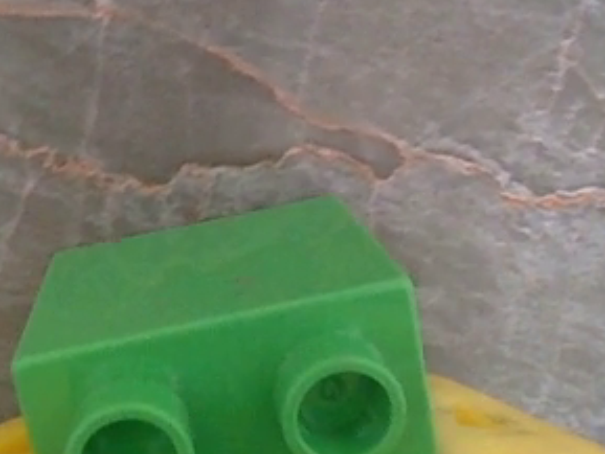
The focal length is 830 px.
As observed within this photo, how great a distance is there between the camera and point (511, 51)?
93 millimetres

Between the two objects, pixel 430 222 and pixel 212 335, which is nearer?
pixel 212 335

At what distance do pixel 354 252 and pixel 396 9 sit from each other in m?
0.031

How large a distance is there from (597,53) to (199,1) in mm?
46

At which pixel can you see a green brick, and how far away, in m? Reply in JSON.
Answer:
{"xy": [225, 394], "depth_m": 0.067}

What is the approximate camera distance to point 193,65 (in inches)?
3.41

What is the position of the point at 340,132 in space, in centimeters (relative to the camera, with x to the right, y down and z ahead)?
(0.4, -1.1, 9.2)

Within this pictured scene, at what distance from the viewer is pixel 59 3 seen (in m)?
0.082

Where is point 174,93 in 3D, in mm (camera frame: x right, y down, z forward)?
(-14, -14, 87)

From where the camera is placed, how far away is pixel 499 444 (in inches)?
3.15

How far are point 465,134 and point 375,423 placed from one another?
40 mm

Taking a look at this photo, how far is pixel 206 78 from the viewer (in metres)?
0.087

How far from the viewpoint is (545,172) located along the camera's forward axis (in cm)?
9.8

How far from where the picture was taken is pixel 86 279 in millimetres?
78

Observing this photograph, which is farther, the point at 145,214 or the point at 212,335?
the point at 145,214

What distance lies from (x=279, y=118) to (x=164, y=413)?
0.127 feet

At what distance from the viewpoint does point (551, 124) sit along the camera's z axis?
0.097m

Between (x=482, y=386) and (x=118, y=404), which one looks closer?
(x=118, y=404)
